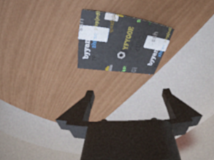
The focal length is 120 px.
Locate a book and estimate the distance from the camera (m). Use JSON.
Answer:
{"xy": [122, 37], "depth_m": 0.252}

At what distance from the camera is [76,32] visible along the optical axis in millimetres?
254

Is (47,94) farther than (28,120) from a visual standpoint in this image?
No

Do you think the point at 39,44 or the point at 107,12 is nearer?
the point at 107,12

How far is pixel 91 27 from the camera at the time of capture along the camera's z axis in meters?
0.235

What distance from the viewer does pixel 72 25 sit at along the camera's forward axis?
0.242 m

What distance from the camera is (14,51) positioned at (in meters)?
0.268

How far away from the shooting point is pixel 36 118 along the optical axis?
199.9 cm

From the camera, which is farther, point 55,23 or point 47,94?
point 47,94

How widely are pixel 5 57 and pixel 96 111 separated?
369 mm

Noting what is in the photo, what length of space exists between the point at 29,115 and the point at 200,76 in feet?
9.779

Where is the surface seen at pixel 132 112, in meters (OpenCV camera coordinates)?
(0.411, 0.542, 1.957)

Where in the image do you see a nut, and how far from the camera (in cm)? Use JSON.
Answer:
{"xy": [120, 56], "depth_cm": 28.0}

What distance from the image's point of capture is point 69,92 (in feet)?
1.251

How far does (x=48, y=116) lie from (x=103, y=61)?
0.368 meters

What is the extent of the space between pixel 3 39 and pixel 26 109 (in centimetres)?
31.4

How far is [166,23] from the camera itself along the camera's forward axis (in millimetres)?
241

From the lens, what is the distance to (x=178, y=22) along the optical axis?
23.7 centimetres

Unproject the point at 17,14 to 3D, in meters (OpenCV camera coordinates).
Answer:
(-0.217, -0.143, 0.205)
